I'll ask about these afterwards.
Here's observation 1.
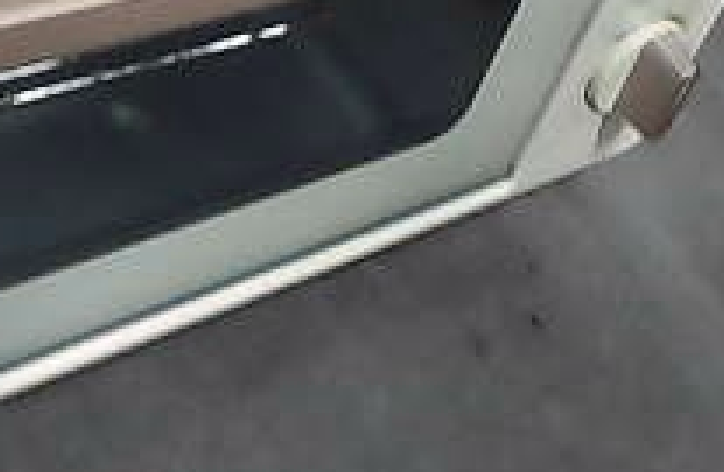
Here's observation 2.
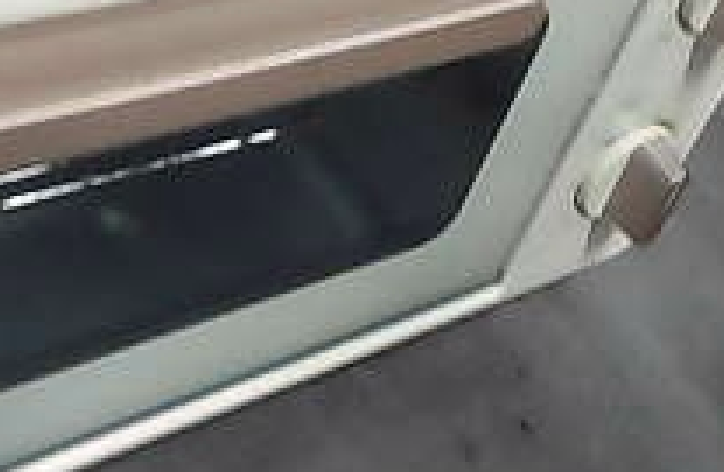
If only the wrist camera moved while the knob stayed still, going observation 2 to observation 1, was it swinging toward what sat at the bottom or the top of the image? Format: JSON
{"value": "the bottom"}
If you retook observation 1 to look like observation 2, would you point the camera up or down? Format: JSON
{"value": "up"}
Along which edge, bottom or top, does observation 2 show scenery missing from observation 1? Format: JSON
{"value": "top"}
